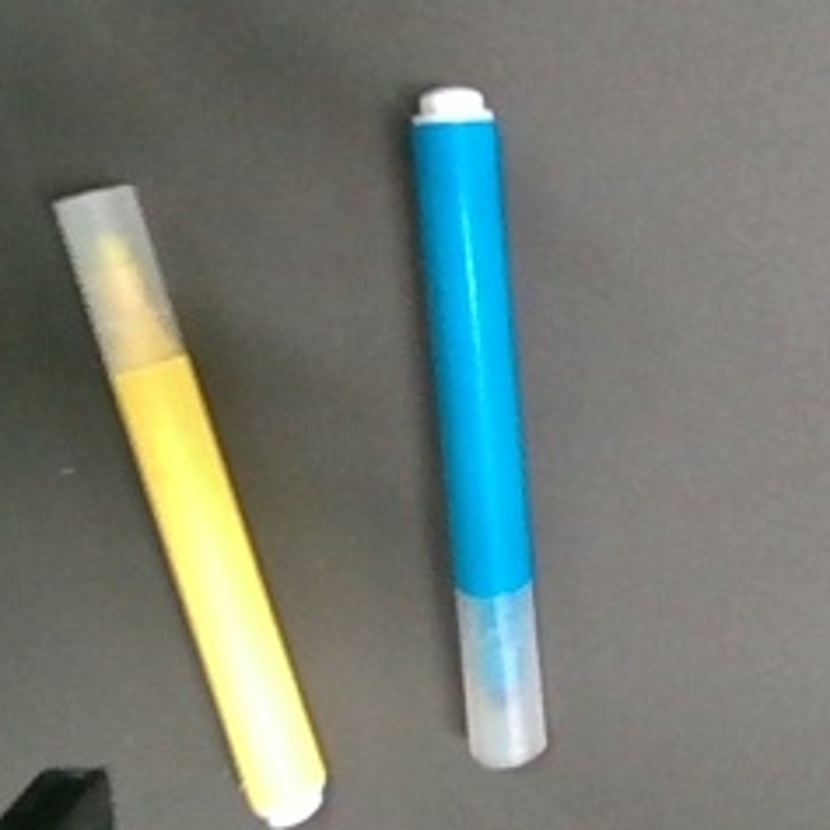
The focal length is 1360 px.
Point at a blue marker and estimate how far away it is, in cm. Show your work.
Location: (460, 138)
Edge pixels: (451, 88), (507, 768)
Apparent span = √((507 - 451)² + (768 - 88)²) = 682 px
Actual span ≈ 13.5 cm
Distance from the camera = focal length · actual span / apparent span = 1360 · 13.5 / 682 = 26.9 cm
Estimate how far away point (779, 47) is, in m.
0.26
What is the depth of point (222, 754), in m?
0.28
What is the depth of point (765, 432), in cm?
27.2
